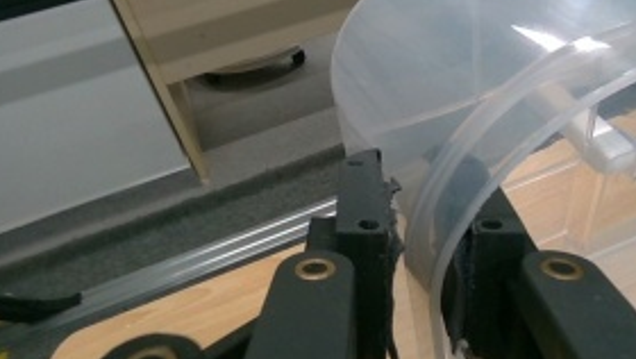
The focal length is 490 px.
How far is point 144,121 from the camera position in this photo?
4.346ft

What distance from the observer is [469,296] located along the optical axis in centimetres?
8.1

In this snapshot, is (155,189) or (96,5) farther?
(155,189)

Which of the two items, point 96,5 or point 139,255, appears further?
point 139,255

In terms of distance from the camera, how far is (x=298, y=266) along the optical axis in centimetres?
7.3

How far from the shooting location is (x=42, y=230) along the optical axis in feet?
4.718

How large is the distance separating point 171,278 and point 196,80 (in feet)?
3.109

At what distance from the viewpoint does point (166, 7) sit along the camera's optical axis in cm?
119.6

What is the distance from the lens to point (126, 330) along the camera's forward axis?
0.415 meters

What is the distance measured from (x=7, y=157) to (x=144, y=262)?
0.416 metres

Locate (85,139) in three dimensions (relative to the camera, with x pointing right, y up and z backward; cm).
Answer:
(-59.0, 10.3, -130.2)

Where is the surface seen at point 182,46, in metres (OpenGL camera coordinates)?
(-0.338, 0.336, -1.262)

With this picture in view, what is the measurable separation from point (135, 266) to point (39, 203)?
325 millimetres

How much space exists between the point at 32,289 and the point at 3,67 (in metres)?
0.554

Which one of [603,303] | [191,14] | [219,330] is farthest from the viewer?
[191,14]

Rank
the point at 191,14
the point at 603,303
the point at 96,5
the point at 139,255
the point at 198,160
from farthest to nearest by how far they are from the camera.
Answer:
the point at 198,160 > the point at 139,255 > the point at 191,14 > the point at 96,5 > the point at 603,303

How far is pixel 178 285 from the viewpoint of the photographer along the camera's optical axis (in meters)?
1.234

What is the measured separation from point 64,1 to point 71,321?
0.741 m

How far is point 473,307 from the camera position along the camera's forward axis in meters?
0.081

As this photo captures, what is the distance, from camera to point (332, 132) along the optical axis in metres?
1.551

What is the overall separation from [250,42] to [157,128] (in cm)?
33.8

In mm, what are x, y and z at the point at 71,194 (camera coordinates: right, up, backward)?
(-662, -39, -1387)

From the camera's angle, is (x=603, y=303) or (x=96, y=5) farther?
(x=96, y=5)
